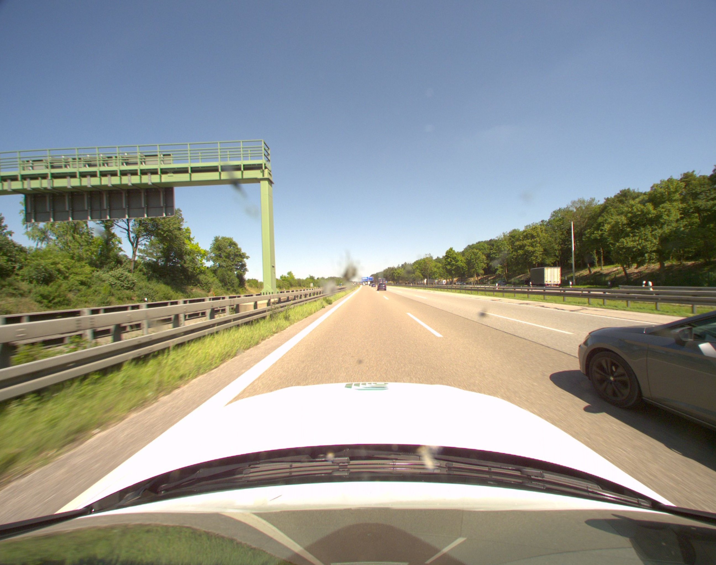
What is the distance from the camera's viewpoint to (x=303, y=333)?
8.16 metres

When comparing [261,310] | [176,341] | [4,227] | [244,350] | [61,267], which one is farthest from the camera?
[4,227]

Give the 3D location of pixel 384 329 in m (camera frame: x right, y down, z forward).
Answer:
(0.67, 1.52, 8.42)

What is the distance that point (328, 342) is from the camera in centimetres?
673

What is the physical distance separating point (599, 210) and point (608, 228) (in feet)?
80.6

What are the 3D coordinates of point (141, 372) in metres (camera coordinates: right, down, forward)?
(-3.38, 1.38, 4.08)

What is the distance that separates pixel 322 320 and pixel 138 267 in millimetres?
37091

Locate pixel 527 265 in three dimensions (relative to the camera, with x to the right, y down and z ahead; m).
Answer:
(43.52, -4.02, 70.96)

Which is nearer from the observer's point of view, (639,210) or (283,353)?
(283,353)

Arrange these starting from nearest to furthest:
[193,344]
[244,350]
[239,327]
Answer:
[193,344] → [244,350] → [239,327]

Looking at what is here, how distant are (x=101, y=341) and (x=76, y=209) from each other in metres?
15.6

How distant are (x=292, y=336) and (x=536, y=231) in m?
76.2

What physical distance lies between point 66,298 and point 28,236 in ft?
110

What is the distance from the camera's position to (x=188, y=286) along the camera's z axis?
138 feet

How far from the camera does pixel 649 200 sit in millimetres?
33728

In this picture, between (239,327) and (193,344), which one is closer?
(193,344)

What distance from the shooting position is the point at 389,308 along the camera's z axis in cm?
1559

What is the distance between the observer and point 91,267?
1151 inches

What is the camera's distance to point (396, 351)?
5693mm

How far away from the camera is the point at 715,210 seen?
110ft

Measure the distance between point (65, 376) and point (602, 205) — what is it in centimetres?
7700

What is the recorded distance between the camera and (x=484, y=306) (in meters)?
15.5
